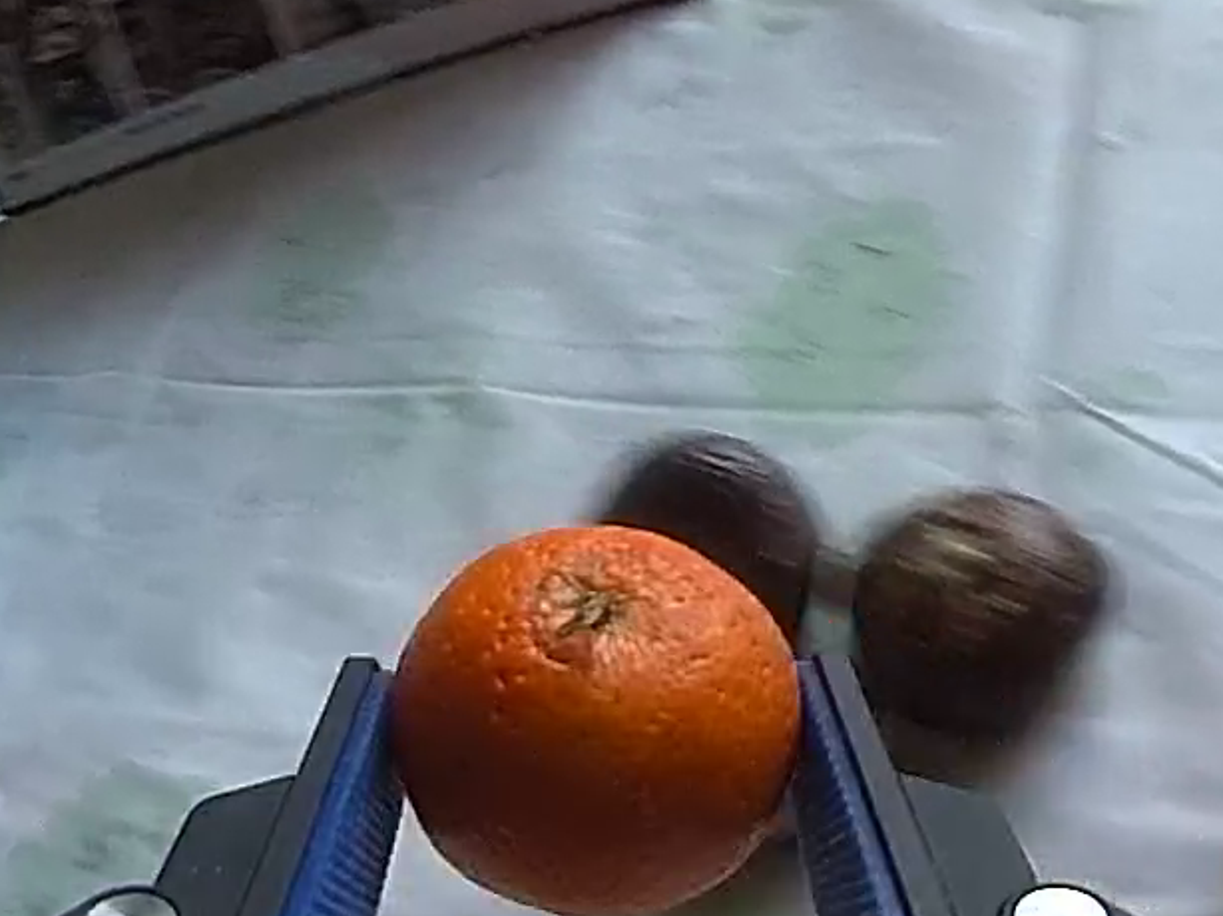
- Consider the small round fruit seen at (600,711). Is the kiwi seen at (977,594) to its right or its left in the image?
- Right
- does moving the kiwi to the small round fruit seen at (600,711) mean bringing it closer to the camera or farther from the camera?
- Closer
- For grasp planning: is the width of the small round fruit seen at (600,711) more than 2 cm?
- Yes
